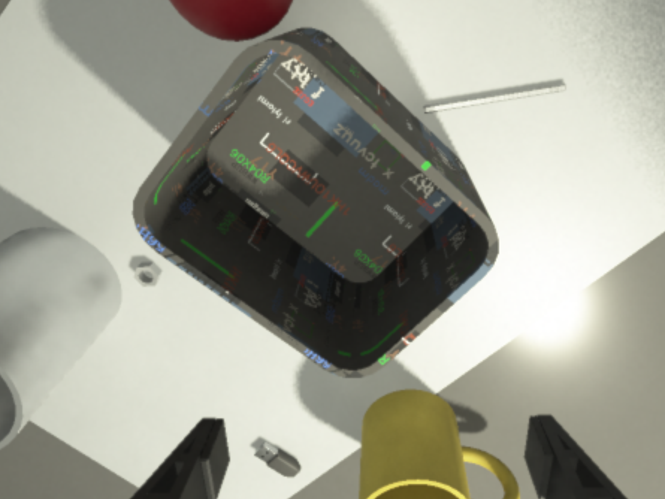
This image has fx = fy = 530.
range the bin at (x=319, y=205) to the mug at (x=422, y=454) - 15.6 cm.
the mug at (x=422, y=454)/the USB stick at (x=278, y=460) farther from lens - The USB stick.
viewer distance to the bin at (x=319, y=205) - 30.3 cm.
